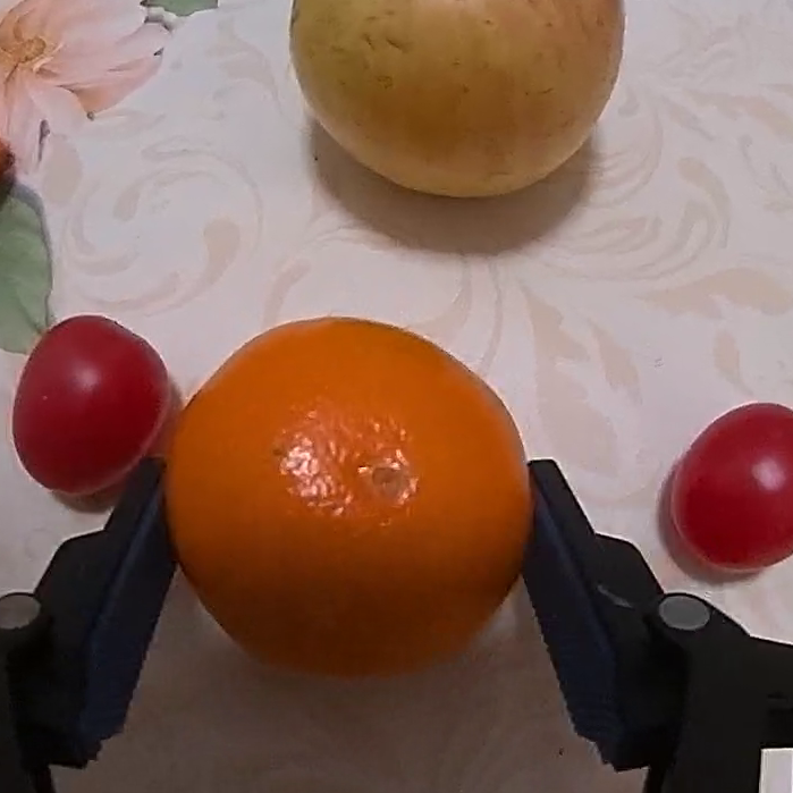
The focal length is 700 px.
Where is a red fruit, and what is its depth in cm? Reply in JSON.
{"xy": [753, 486], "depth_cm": 10.5}
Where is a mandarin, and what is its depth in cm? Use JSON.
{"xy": [344, 475], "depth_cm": 9.1}
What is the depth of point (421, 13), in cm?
11.5
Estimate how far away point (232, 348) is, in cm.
14.7
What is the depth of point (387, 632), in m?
0.091
